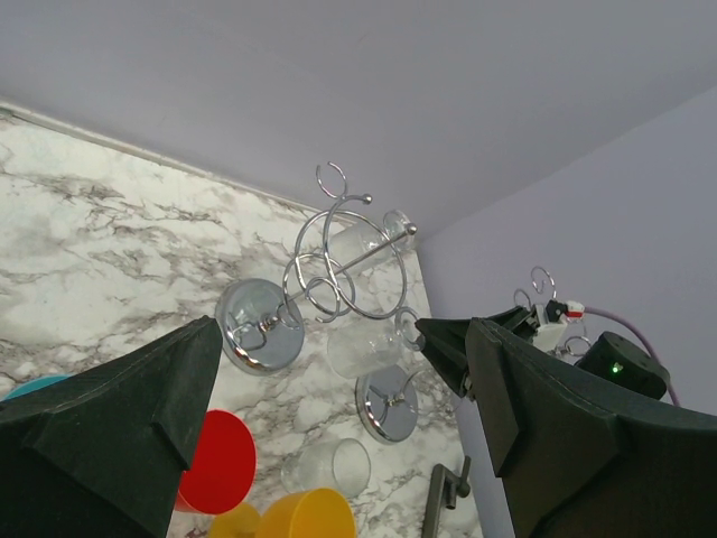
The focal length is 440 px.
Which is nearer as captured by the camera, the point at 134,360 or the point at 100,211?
the point at 134,360

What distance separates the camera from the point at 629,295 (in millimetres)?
776

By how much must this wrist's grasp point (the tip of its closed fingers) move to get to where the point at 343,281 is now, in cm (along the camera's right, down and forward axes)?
(-2.9, -0.5, 69.4)

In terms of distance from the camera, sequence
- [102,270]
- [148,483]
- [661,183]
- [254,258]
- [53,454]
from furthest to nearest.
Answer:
[661,183] > [254,258] > [102,270] > [148,483] > [53,454]

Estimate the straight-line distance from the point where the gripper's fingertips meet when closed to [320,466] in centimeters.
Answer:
45.9

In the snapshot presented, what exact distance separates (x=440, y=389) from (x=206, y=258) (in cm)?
56.4

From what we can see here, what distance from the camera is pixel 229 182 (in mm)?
730

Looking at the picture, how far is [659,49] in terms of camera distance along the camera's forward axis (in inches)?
25.18

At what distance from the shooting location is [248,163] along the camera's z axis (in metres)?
0.716

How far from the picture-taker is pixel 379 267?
94.3 centimetres

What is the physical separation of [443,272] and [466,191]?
8.73 inches

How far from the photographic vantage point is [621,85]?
0.700 m

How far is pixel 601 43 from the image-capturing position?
2.001 ft

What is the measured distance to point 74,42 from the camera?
477 mm

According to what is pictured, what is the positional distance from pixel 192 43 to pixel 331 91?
187 mm

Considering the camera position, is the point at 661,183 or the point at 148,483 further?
the point at 661,183

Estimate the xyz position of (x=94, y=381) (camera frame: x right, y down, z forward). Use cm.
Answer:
(-5.6, 2.2, 9.1)

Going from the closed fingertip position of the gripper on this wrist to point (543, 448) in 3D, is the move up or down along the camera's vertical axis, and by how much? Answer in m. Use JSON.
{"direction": "down", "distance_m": 0.018}

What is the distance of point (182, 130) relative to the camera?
2.051 ft

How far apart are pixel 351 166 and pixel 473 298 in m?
0.428

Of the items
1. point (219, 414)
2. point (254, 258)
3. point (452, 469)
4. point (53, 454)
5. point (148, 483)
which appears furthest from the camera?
point (452, 469)

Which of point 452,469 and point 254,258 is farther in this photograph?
point 452,469

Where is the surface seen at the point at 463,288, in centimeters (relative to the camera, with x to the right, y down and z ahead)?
(23.4, 3.3, 101.8)

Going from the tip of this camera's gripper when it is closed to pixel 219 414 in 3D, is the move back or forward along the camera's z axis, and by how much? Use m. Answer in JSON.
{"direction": "forward", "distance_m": 0.251}

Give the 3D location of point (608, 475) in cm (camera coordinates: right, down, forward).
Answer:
(3.9, 3.1, 6.8)

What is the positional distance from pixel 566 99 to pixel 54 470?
806 mm

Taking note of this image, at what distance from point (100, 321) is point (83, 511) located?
1.639 feet
